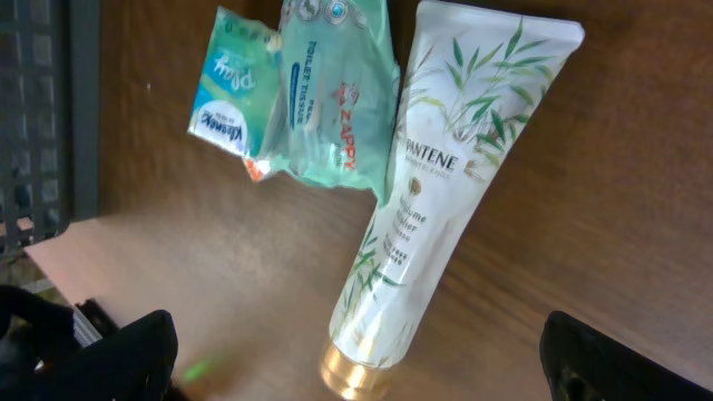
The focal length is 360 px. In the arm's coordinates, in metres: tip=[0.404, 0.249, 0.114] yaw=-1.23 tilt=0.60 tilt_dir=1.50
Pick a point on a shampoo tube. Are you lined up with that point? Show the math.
Shampoo tube: at (447, 212)
Spot straight below the gripper: (462, 237)
Error right in the image ≈ -0.005 m
Error up in the image ≈ 0.013 m
Image right, in the arm's axes = (cos(yaw), sin(yaw)) = (cos(-1.23), sin(-1.23)) = (0.334, -0.942)
Image up, in the arm's axes = (-sin(yaw), cos(yaw)) = (0.942, 0.334)
Move = error right × image right + error up × image up = -0.005 × (0.334, -0.942) + 0.013 × (0.942, 0.334) = (0.011, 0.009) m
Target = tip + move = (0.404, 0.249) + (0.011, 0.009) = (0.415, 0.258) m
Distance to move = √(0.011² + 0.009²) = 0.014 m
Lined up (within 0.02 m)? 0.014 < 0.02, so yes
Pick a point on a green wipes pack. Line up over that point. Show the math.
Green wipes pack: at (333, 100)
Spot straight below the gripper: (462, 237)
Error right in the image ≈ -0.062 m
Error up in the image ≈ 0.065 m
Image right, in the arm's axes = (cos(yaw), sin(yaw)) = (cos(-1.23), sin(-1.23)) = (0.334, -0.942)
Image up, in the arm's axes = (-sin(yaw), cos(yaw)) = (0.942, 0.334)
Move = error right × image right + error up × image up = -0.062 × (0.334, -0.942) + 0.065 × (0.942, 0.334) = (0.041, 0.080) m
Target = tip + move = (0.404, 0.249) + (0.041, 0.080) = (0.445, 0.329) m
Distance to move = √(0.041² + 0.080²) = 0.090 m
Lined up already (within 0.02 m)? 0.090 ≥ 0.02, so no
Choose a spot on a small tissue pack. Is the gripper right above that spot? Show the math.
Small tissue pack: at (228, 95)
Spot straight below the gripper: (462, 237)
Error right in the image ≈ -0.131 m
Error up in the image ≈ 0.070 m
Image right, in the arm's axes = (cos(yaw), sin(yaw)) = (cos(-1.23), sin(-1.23)) = (0.334, -0.942)
Image up, in the arm's axes = (-sin(yaw), cos(yaw)) = (0.942, 0.334)
Move = error right × image right + error up × image up = -0.131 × (0.334, -0.942) + 0.070 × (0.942, 0.334) = (0.022, 0.147) m
Target = tip + move = (0.404, 0.249) + (0.022, 0.147) = (0.426, 0.396) m
Distance to move = √(0.022² + 0.147²) = 0.149 m
Lined up (within 0.02 m)? 0.149 ≥ 0.02, so no
